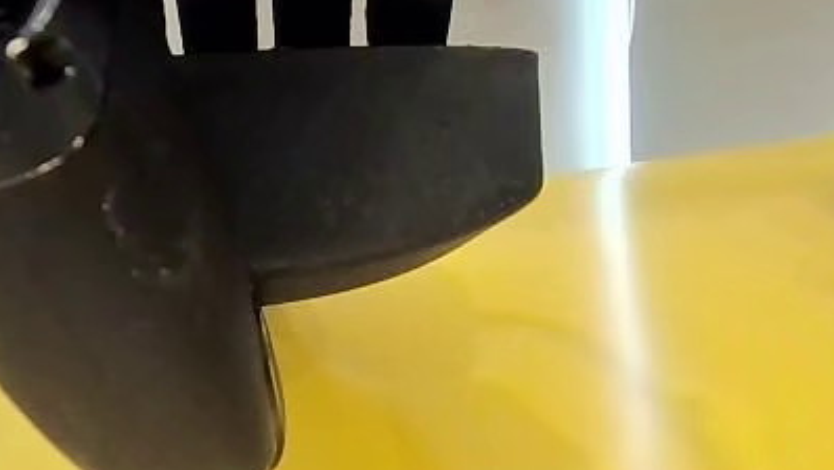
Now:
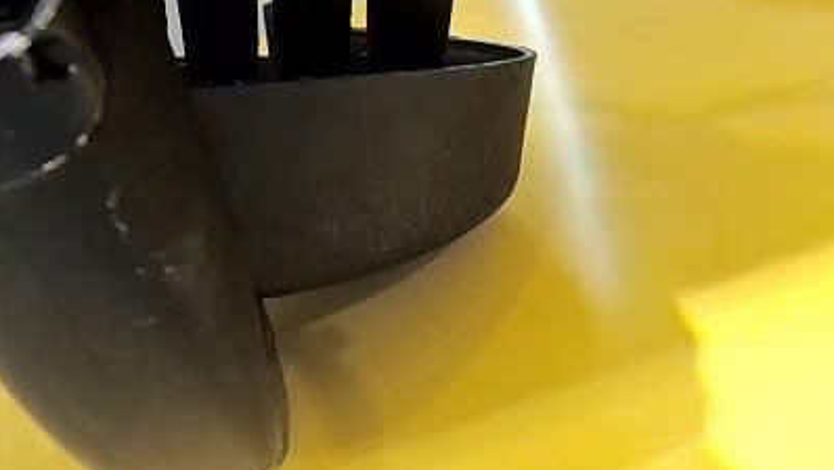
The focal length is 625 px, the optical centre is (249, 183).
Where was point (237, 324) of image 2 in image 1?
on the gripper
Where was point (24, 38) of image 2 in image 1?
on the gripper
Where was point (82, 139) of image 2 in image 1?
on the gripper
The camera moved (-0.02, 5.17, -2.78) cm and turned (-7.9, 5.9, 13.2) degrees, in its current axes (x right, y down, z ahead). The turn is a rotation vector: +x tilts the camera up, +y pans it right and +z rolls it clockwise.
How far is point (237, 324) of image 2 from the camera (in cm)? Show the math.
In image 1: it moves with the camera, so can't triangulate
Depth by eye ~ 6.7 cm
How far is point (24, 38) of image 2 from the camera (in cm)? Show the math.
In image 1: it moves with the camera, so can't triangulate
Depth by eye ~ 4.7 cm
